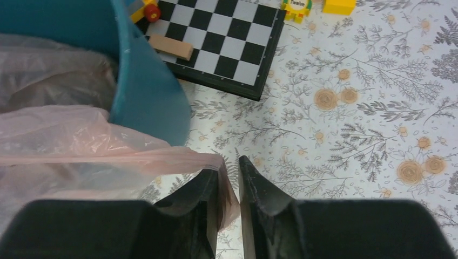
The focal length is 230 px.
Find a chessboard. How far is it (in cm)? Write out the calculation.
Pixel: (231, 28)
Edges: (154, 22), (272, 56)
Size in pixels = sqrt((272 - 154)^2 + (56 - 22)^2) = 123 px
Real size ≈ 22.1 cm
Depth = focal length * real size / size in pixels = 230 * 22.1 / 123 = 41.3 cm
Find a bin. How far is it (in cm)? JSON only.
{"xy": [37, 21], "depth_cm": 25.5}
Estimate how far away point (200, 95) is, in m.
0.433
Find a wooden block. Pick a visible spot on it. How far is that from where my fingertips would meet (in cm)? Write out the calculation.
Where the fingertips would meet: at (229, 160), depth ≈ 14.9 cm
Wooden block: at (177, 48), depth ≈ 39.2 cm
Forward = object depth - fingertip depth = 39.2 - 14.9 = 24.3 cm
Right of the fingertips ≈ -9.0 cm
Down from the fingertips ≈ -16.0 cm
Total distance = sqrt(forward^2 + right^2 + down^2) = sqrt(24.3^2 + (-9.0)^2 + (-16.0)^2) = 30.5 cm
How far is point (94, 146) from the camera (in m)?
0.138
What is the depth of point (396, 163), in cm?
38.7
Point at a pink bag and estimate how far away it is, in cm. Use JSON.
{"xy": [73, 156], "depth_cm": 13.6}
